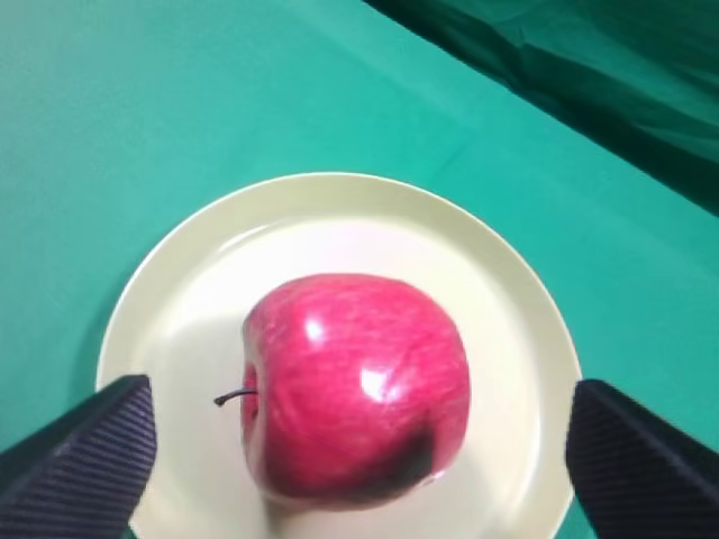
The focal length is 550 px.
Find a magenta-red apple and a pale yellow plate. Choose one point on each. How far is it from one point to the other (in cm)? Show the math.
Magenta-red apple: pixel (357, 385), depth ≈ 13.2 cm
Pale yellow plate: pixel (511, 292), depth ≈ 25.3 cm
Gap across the image ≈ 7.2 cm
Depth gap = 25.3 − 13.2 = 12.1 cm
Straight-line distance = √(gap across the image² + depth gap²) = √(7.2² + 12.1²) = 14.1 cm
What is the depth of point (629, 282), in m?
0.28
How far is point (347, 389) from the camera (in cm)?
13.1
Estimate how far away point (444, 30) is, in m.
0.39
